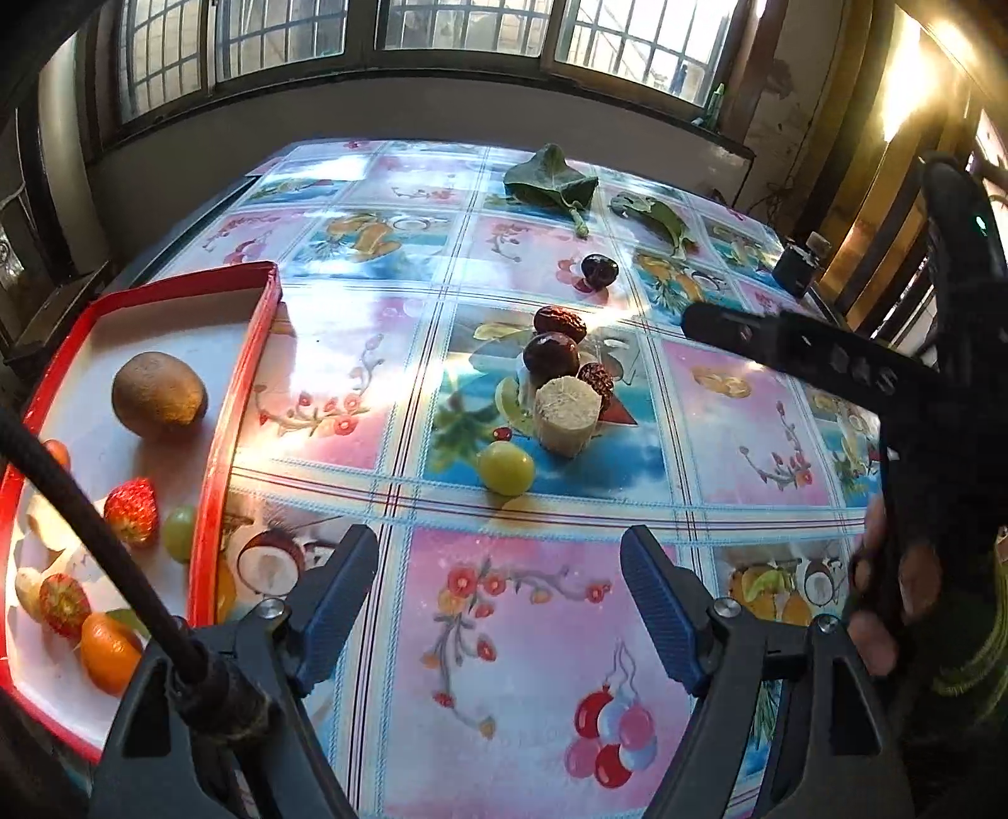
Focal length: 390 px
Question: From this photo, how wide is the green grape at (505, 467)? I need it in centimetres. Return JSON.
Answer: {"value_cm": 2.5}

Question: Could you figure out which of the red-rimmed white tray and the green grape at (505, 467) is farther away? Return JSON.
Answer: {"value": "red-rimmed white tray"}

